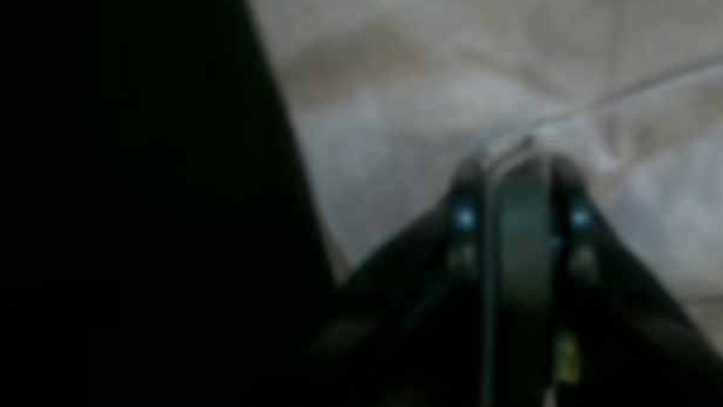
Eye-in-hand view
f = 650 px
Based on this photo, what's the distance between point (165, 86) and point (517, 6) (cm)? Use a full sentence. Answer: The Euclidean distance from point (165, 86) to point (517, 6) measures 8.7 centimetres.
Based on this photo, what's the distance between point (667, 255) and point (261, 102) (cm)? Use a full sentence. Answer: The Euclidean distance from point (667, 255) to point (261, 102) measures 9.9 centimetres.
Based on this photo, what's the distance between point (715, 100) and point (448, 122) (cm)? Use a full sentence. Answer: The Euclidean distance from point (715, 100) to point (448, 122) measures 5.6 centimetres.
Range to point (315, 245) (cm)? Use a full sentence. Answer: From the viewpoint of this photo, point (315, 245) is 15.9 centimetres away.
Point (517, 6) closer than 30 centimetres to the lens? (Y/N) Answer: Y
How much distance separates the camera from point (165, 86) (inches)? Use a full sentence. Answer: The range from the camera to point (165, 86) is 6.7 inches.
